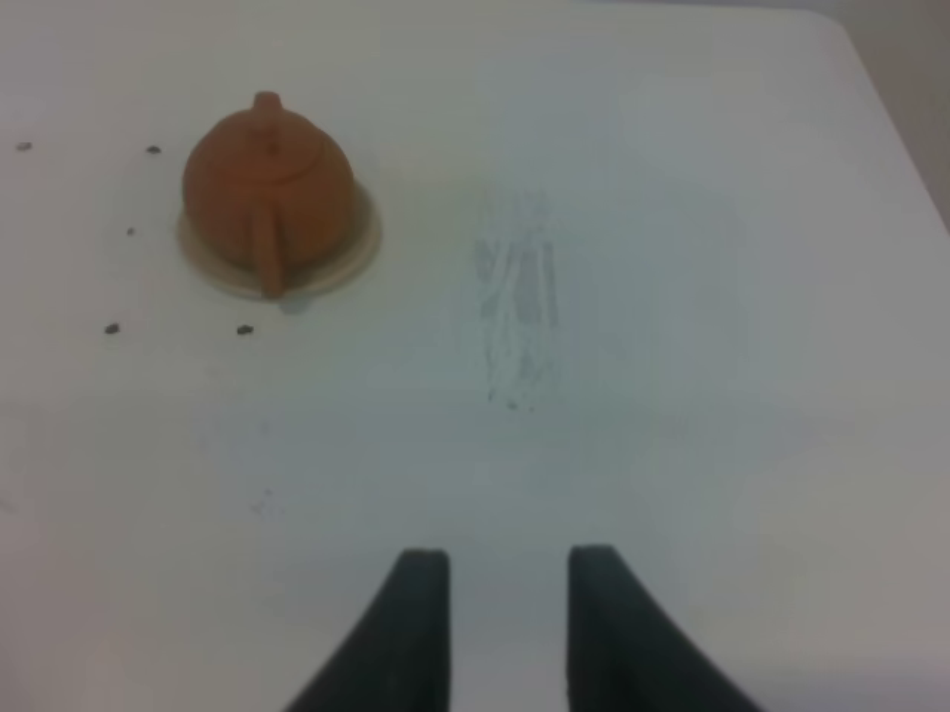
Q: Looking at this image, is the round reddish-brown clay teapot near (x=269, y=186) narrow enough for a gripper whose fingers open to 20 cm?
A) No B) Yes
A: B) Yes
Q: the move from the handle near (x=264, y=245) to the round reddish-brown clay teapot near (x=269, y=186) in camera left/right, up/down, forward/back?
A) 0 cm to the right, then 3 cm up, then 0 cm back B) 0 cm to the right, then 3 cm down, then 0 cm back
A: A) 0 cm to the right, then 3 cm up, then 0 cm back
